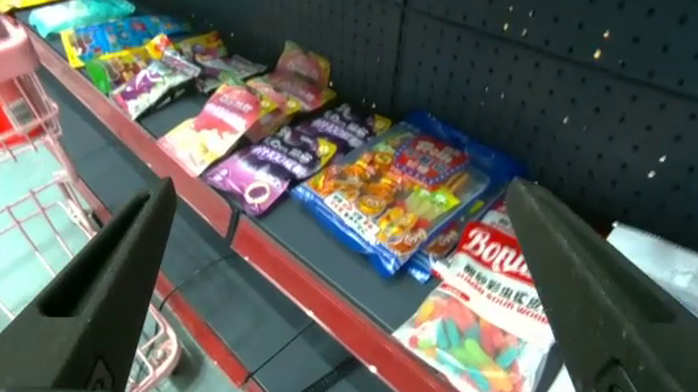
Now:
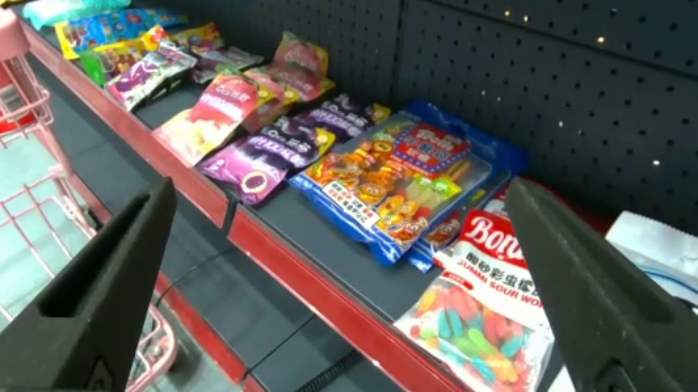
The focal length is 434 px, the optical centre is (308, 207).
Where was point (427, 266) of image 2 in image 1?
[425, 277]
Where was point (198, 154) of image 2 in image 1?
[202, 163]
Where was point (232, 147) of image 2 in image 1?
[236, 157]
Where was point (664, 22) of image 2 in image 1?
[656, 43]
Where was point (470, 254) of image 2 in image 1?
[467, 266]
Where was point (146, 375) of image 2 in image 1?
[149, 378]
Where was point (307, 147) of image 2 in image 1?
[309, 157]
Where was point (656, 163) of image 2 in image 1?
[650, 176]
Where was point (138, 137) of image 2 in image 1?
[143, 145]
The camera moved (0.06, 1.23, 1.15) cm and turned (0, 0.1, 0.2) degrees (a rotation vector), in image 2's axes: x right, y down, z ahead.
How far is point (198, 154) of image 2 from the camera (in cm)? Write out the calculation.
Same point in image 1: (202, 163)
Lens distortion: small
With the camera's turn undone = (202, 163) rotated by (0, -0.1, -0.2) degrees = (201, 163)
Disparity in y = 163 - 154 = 9 px, too small to triangulate
Depth by eye ≈ 58.1 cm
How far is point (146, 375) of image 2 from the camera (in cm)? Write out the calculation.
Same point in image 1: (149, 378)
Lens distortion: small
With the camera's turn undone = (149, 378) rotated by (0, -0.1, -0.2) degrees = (149, 379)
Disparity in y = 379 - 375 = 4 px, too small to triangulate
Depth by eye ≈ 77.5 cm
